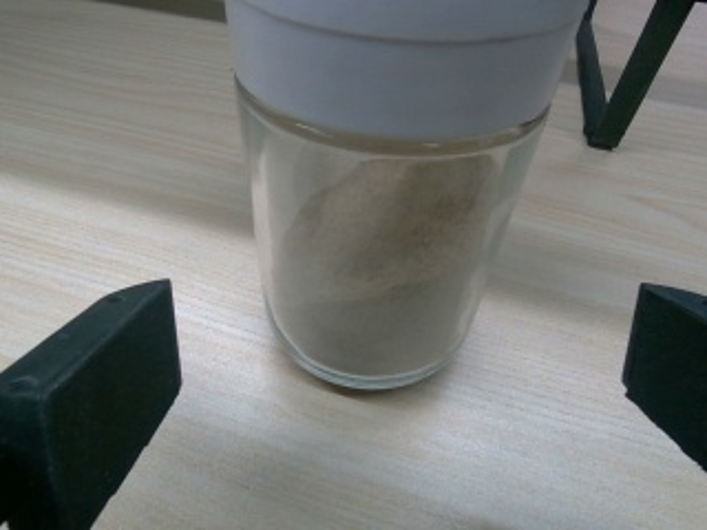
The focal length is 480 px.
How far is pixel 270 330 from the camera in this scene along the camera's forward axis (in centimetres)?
21.5

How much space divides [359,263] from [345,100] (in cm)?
5.1

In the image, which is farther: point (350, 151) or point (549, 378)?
point (549, 378)

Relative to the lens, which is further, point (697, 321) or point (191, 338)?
point (191, 338)

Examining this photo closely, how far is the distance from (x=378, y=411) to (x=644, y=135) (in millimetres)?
296

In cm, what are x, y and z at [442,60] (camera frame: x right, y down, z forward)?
(1.9, -4.3, 10.1)

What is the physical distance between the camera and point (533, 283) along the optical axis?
240 millimetres

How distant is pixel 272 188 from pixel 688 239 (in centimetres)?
24.7

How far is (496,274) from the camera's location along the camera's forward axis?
0.243 meters

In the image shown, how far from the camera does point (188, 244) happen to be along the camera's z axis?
250mm

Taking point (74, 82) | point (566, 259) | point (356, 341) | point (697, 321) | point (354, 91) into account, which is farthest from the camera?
point (74, 82)

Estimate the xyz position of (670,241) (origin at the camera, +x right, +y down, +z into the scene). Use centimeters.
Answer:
(17.7, -1.3, 26.6)

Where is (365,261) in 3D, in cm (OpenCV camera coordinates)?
(0.4, -0.1, 14.3)

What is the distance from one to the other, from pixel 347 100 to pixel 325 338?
3.61 inches

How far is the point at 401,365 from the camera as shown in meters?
0.181

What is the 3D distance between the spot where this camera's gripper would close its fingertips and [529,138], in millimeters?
57

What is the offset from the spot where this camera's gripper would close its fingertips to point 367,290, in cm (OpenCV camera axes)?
(-0.5, 0.2, 3.9)

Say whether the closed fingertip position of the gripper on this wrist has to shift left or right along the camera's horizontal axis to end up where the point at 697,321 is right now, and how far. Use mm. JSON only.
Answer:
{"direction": "right", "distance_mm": 47}

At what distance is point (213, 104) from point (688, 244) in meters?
0.321

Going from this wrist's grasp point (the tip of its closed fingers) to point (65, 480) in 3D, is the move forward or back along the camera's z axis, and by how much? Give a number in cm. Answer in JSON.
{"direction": "back", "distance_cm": 5.2}

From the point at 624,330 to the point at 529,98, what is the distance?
153 millimetres

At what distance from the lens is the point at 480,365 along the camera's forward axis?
0.205 meters

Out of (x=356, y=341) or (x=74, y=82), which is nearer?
(x=356, y=341)

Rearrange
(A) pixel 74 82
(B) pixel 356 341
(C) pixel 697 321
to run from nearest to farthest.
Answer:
1. (C) pixel 697 321
2. (B) pixel 356 341
3. (A) pixel 74 82

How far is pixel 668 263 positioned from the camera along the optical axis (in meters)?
0.253

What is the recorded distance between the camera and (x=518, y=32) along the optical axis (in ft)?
0.324

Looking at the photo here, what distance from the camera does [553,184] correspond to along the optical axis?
0.979 ft
